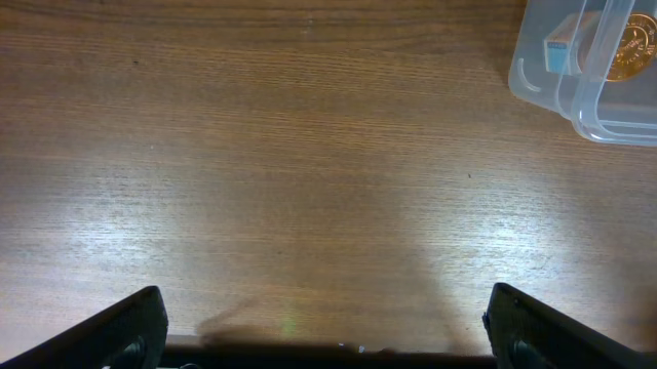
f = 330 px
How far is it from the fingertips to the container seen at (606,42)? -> 18.2 cm
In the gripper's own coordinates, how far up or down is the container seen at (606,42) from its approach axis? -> up 6.4 cm
